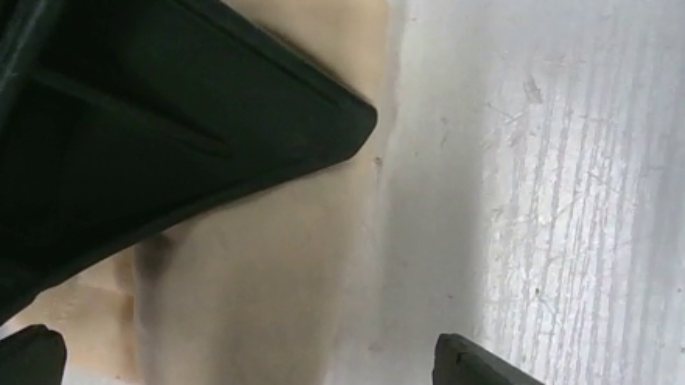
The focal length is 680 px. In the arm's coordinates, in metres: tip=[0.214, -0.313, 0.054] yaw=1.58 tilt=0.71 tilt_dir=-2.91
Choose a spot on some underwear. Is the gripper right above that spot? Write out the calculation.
Underwear: at (249, 339)
Spot straight below the gripper: (246, 341)
Error right in the image ≈ 0.000 m
Error up in the image ≈ 0.001 m
Image right, in the arm's axes = (cos(yaw), sin(yaw)) = (cos(1.58), sin(1.58)) = (-0.009, 1.000)
Image up, in the arm's axes = (-sin(yaw), cos(yaw)) = (-1.000, -0.009)
Move = error right * image right + error up * image up = 0.000 * (-0.009, 1.000) + 0.001 * (-1.000, -0.009) = (-0.001, 0.000) m
New position = tip + move = (0.214, -0.313) + (-0.001, 0.000) = (0.213, -0.313) m
Length of the move = sqrt((-0.001)^2 + 0.000^2) = 0.001 m
Lined up (within 0.02 m)? 0.001 < 0.02, so yes
